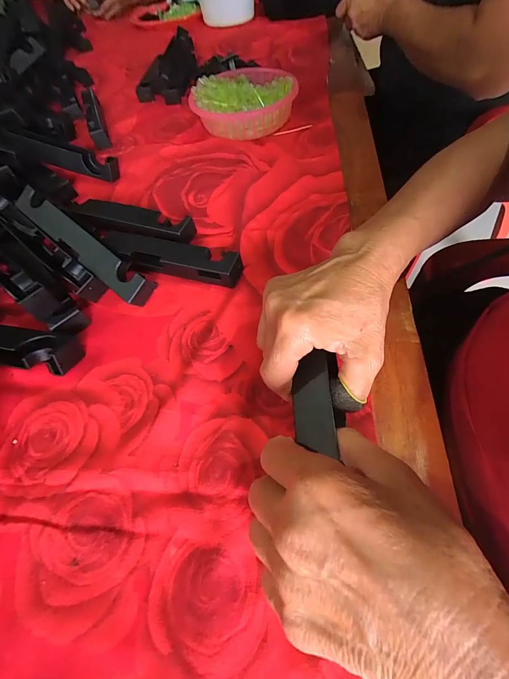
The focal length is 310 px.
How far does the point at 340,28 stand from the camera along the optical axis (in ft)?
2.15

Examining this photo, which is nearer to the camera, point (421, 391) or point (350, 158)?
point (421, 391)

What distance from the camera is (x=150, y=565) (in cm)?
21.6

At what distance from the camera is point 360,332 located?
20.2 cm

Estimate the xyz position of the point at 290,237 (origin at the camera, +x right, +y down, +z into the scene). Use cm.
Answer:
(4.2, -11.9, 34.6)

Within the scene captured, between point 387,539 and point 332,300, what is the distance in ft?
0.42

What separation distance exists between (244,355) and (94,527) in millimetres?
158

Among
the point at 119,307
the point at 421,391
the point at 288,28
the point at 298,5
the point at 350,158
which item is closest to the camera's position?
the point at 421,391

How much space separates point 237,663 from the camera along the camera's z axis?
7.29 inches

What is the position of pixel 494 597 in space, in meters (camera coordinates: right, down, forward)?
(0.091, 0.095, 0.121)

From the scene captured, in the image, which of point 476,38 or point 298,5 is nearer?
point 476,38

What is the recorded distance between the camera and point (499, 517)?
0.685 feet

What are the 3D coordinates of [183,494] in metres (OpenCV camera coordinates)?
(-0.048, 0.106, 0.231)

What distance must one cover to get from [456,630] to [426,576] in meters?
0.02

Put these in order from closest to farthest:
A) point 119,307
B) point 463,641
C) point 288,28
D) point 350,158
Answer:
1. point 463,641
2. point 119,307
3. point 350,158
4. point 288,28

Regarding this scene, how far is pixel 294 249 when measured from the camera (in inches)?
13.22

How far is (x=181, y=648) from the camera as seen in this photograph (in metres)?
0.19

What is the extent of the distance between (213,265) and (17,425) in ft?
0.70

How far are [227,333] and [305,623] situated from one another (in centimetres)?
20.0

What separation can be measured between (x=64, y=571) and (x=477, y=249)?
456mm

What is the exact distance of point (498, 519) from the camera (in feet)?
0.69

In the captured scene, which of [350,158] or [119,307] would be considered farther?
[350,158]

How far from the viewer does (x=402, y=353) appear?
0.26 metres
